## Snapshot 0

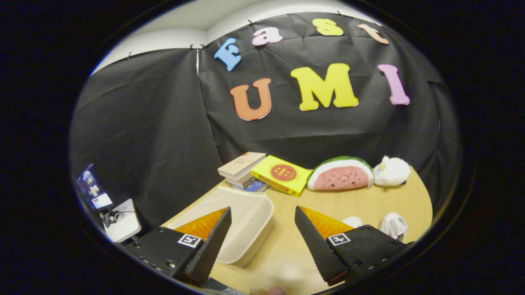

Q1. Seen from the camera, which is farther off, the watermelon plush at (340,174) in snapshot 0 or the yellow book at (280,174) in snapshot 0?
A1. The yellow book.

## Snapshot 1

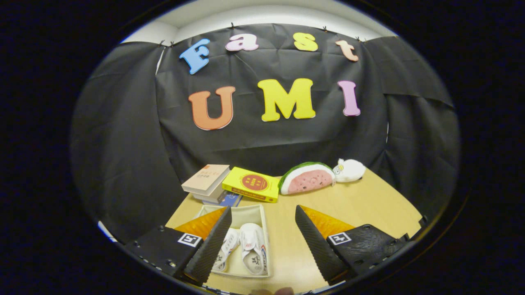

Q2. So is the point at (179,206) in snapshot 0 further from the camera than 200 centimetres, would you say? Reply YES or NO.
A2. NO.

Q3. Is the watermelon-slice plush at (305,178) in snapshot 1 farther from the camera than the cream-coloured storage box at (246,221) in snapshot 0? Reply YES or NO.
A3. YES.

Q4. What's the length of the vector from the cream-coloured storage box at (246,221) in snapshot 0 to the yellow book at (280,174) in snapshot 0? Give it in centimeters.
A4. 35.2 centimetres.

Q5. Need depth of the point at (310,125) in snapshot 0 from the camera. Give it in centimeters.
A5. 72.6 centimetres.

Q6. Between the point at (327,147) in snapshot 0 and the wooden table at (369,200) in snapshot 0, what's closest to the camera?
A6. The wooden table at (369,200) in snapshot 0.

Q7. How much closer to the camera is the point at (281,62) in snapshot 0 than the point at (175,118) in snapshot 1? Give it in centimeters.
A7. 12.1 centimetres.

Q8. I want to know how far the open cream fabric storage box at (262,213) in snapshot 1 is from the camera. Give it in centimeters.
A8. 31.5 centimetres.

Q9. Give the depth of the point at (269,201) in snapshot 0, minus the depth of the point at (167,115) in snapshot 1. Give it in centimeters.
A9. -39.3 centimetres.

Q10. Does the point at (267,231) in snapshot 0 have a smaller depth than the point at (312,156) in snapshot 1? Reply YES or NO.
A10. YES.

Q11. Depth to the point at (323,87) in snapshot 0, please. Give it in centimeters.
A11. 60.8 centimetres.

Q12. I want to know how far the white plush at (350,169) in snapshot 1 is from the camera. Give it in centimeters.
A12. 58.6 centimetres.

